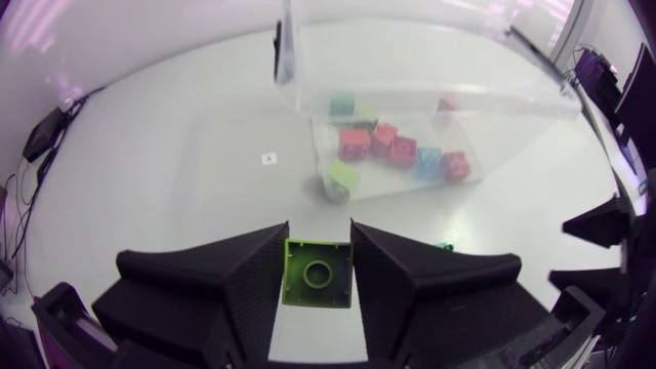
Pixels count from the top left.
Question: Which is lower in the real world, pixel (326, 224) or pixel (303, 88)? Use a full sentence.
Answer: Of pixel (326, 224) and pixel (303, 88), pixel (326, 224) is lower.

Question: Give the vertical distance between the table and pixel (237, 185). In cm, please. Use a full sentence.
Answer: Measured up from the table, pixel (237, 185) is at 0.0 cm.

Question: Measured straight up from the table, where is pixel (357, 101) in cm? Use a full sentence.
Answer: Measured up from the table, pixel (357, 101) is at 17.2 cm.

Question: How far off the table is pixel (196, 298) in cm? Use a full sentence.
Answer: Relative to the table, the height of pixel (196, 298) is 18.9 cm.

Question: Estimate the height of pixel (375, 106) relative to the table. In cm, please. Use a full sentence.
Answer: Relative to the table, the height of pixel (375, 106) is 16.9 cm.

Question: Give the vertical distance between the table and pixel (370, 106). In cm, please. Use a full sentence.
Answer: Relative to the table, the height of pixel (370, 106) is 16.9 cm.

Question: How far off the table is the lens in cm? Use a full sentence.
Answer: The camera is 23.6 cm above the table.

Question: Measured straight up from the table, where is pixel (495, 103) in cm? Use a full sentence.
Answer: Relative to the table, the height of pixel (495, 103) is 17.1 cm.

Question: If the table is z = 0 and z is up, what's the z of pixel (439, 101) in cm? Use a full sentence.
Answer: Measured up from the table, pixel (439, 101) is at 17.1 cm.

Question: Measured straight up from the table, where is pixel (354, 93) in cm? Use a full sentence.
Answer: Relative to the table, the height of pixel (354, 93) is 17.5 cm.

